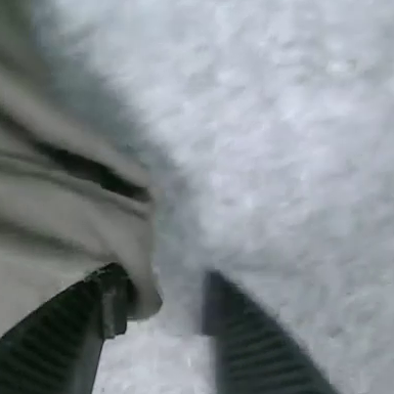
Of the point at (261, 282) and the point at (85, 90), nearest the camera position is the point at (85, 90).
Out of the point at (92, 60) and the point at (284, 310), the one further from the camera is the point at (284, 310).
The estimated depth of the point at (318, 14) from the camera is 114 millimeters.
Straight-line distance, the point at (92, 60) to the point at (318, 14): 55 millimeters.
From where the picture was taken, the point at (297, 280) is about 144 millimeters away.
Relative to the camera, the point at (392, 266) sits at a depth of 145 millimeters.
